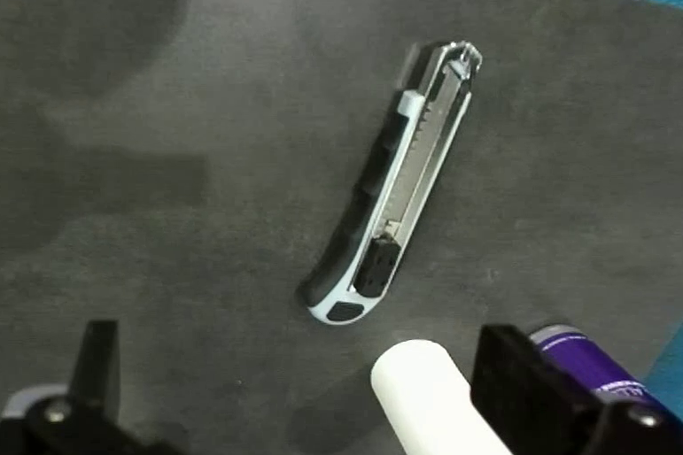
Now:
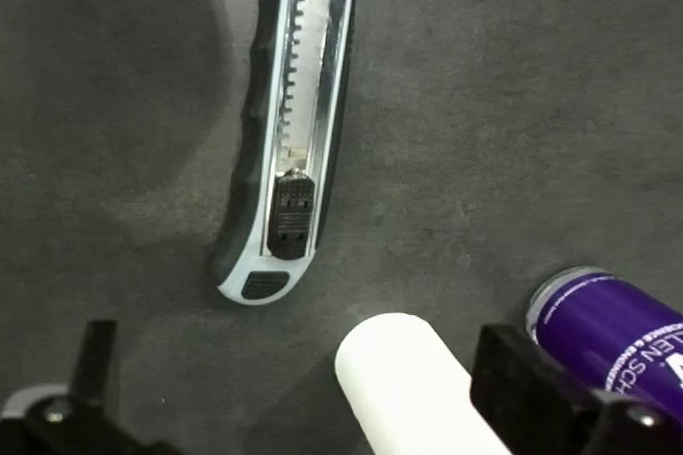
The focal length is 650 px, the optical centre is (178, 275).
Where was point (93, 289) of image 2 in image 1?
[211, 295]
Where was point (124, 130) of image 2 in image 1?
[267, 185]
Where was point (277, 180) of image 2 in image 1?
[373, 240]
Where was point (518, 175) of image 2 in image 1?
[535, 256]
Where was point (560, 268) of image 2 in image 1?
[547, 324]
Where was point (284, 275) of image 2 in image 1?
[360, 307]
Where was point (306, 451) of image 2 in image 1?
[333, 431]
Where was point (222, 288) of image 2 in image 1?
[313, 309]
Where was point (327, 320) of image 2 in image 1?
[374, 339]
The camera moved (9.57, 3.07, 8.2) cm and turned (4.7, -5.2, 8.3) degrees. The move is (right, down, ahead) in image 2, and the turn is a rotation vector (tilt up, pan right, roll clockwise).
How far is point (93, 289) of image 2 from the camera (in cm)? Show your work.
In image 1: (211, 295)
Lens distortion: small
Corrected for the turn = (211, 295) rotated by (-4.7, 5.2, -8.3) degrees = (277, 340)
Disparity in x = 277 - 93 = 184 px
Pixels from centre = 277 - 178 = 99 px
Depth = (focal length * move right - pixels from centre * move ahead) / disparity = (650 * 9.57 - 99 * 8.2) / 184 = (6220.5 - 811.8) / 184 = 5408.7 / 184 = 29.4 cm
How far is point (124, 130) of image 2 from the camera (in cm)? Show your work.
In image 1: (267, 185)
Lens distortion: small
Corrected for the turn = (267, 185) rotated by (-4.7, 5.2, -8.3) degrees = (317, 221)
Disparity in x = 317 - 124 = 193 px
Pixels from centre = 317 - 178 = 139 px
Depth = (focal length * move right - pixels from centre * move ahead) / disparity = (650 * 9.57 - 139 * 8.2) / 193 = (6220.5 - 1139.8) / 193 = 5080.7 / 193 = 26.3 cm
